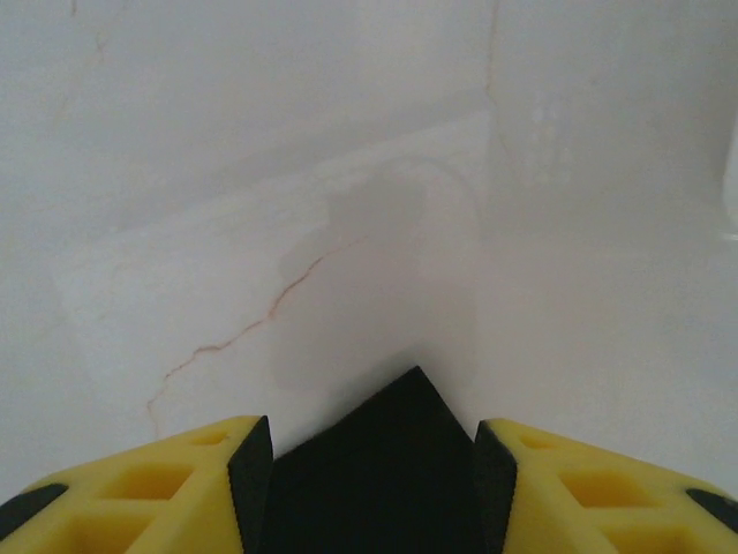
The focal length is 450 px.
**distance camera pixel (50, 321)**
Roughly 138 millimeters

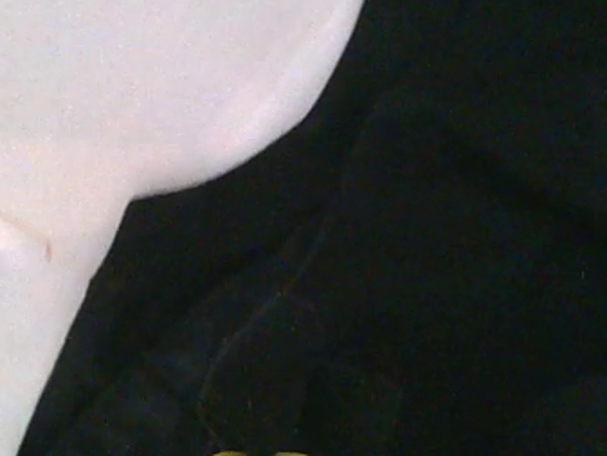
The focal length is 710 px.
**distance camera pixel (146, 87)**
Roughly 226 millimeters

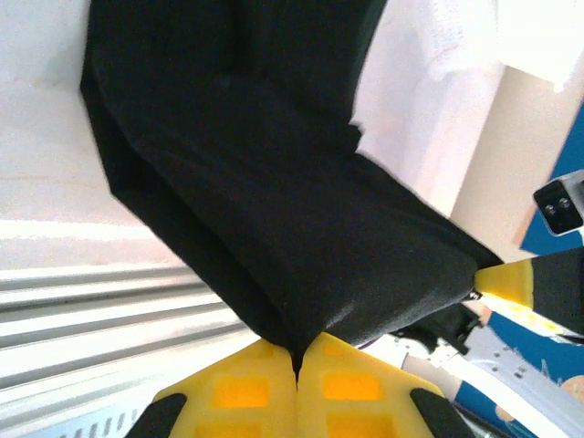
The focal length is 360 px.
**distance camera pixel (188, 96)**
Roughly 221 millimeters

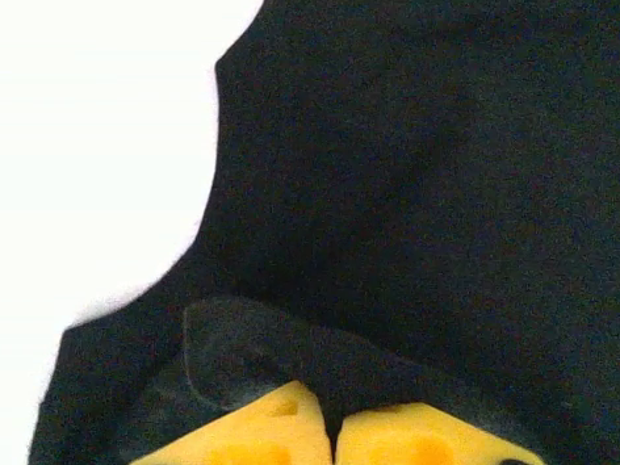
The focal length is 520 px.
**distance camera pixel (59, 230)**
Roughly 203 millimeters

